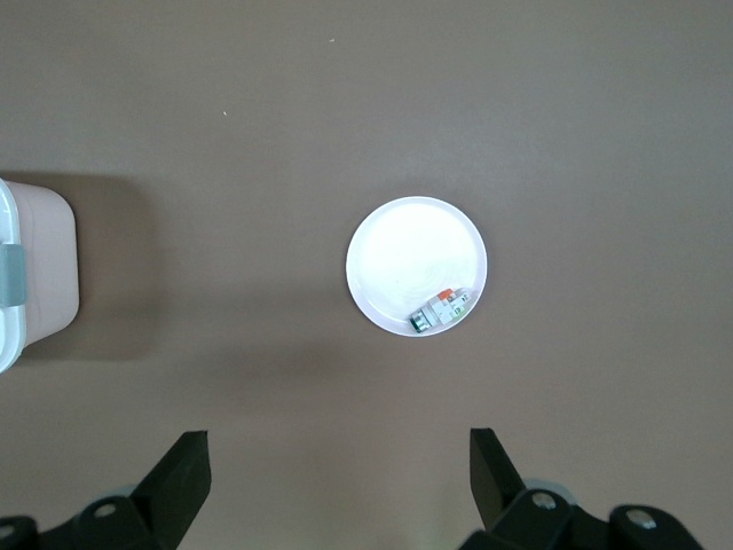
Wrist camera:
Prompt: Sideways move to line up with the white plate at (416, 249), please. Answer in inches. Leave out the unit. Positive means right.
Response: 3.1

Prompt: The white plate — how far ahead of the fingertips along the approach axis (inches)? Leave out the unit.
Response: 17.1

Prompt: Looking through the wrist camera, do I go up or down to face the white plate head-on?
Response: up

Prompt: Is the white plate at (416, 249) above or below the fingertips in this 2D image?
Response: above

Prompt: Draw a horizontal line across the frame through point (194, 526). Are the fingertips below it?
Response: no

